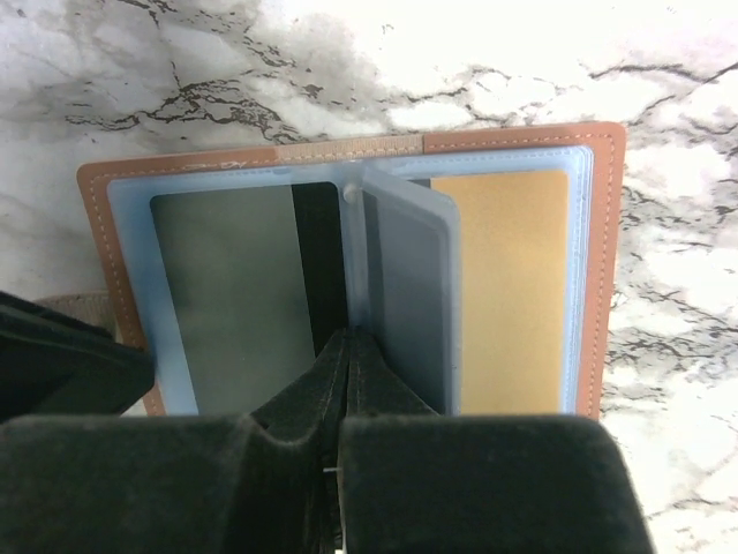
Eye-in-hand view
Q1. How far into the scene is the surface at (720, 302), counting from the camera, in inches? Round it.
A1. Depth: 6 in.

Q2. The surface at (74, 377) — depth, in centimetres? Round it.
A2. I'd say 11 cm.

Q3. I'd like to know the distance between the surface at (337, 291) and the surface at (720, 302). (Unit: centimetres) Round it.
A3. About 13 cm.

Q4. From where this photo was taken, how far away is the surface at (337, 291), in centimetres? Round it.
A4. Around 14 cm.

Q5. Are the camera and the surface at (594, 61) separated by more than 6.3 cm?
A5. yep

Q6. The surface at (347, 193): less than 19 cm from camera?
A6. yep

